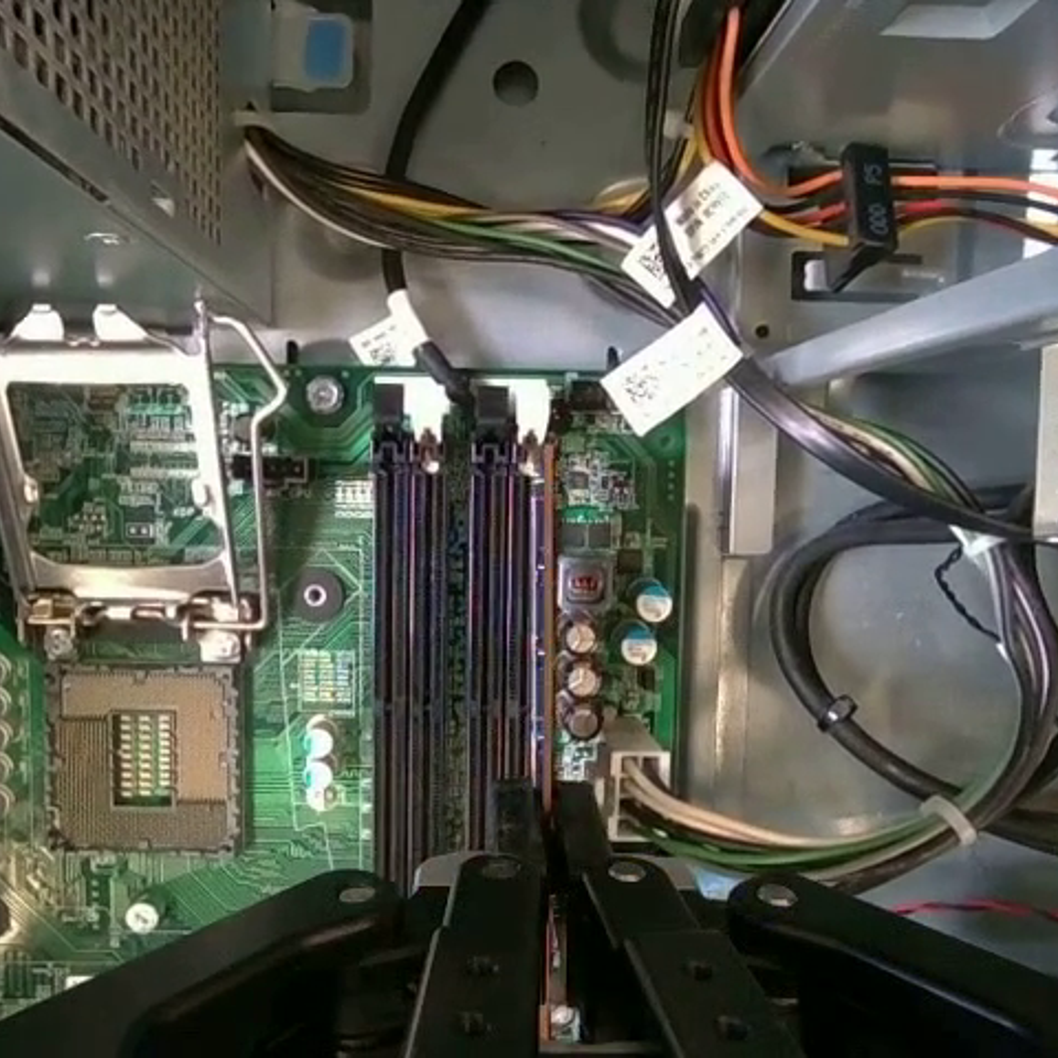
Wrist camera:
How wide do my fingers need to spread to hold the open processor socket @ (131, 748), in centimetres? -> That'd be about 3.9 cm.
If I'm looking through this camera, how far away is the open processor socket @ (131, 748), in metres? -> Depth: 0.191 m.
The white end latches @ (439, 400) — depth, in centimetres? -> Depth: 17.2 cm.
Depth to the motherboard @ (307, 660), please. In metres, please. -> I'd say 0.192 m.
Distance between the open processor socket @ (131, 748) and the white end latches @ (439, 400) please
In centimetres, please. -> 10.3 cm or so.
